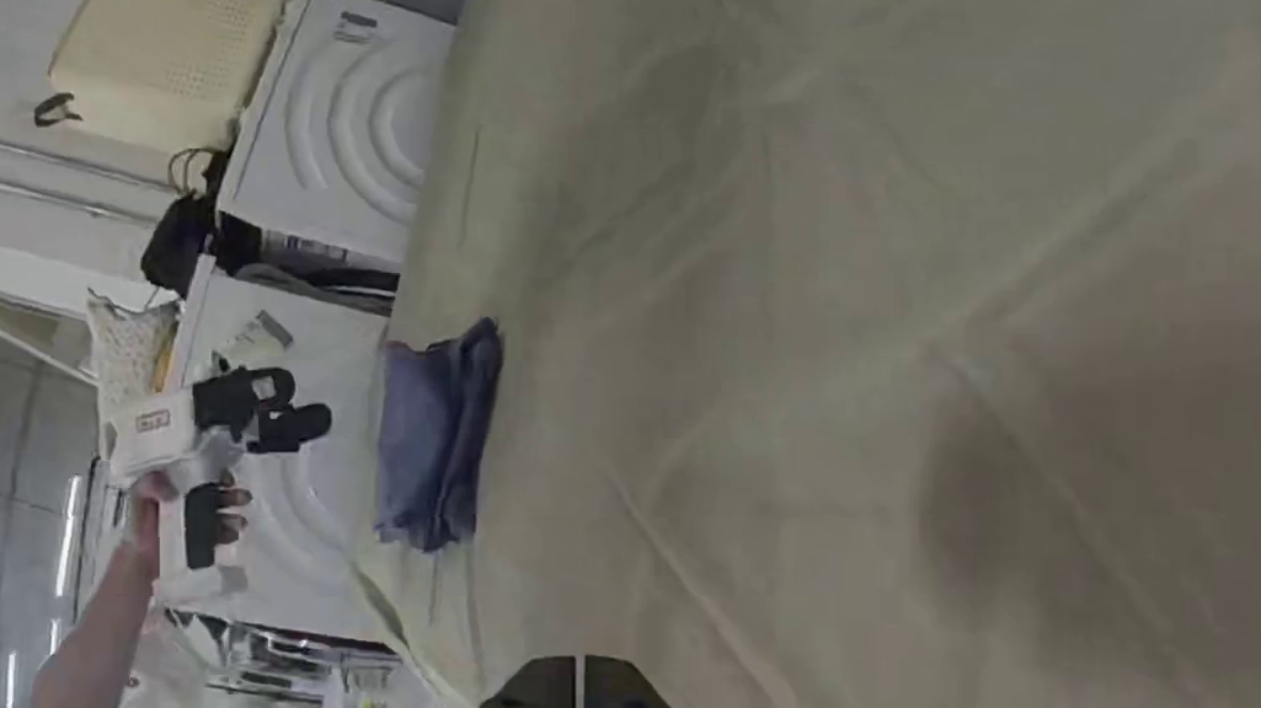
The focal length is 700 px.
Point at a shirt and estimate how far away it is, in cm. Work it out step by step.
Position in the image: (438, 429)
Edges: (424, 551), (445, 340)
Size in the image = √((445 − 424)² + (551 − 340)²) = 212 px
Actual size ≈ 16.1 cm
Distance = focal length × actual size / size in the image = 700 × 16.1 / 212 = 53.2 cm
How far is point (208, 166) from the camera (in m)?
1.277
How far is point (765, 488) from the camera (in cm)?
21.0
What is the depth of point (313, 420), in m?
0.630
